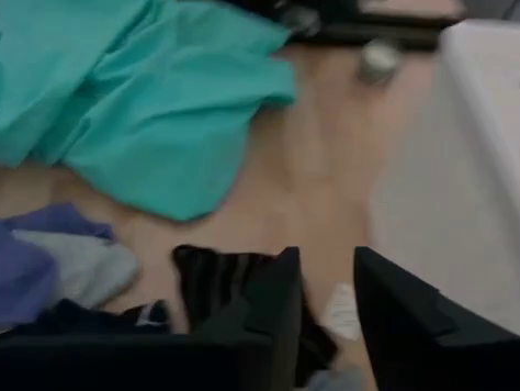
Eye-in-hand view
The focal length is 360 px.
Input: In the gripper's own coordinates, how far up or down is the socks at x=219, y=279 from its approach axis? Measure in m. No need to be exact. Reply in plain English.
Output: The up/down move of the end effector in its own frame that lines it up with the socks at x=219, y=279 is 0.14 metres down.
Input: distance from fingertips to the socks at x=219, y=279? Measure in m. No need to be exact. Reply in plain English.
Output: The socks at x=219, y=279 are located 0.25 metres from the end effector's fingertips.
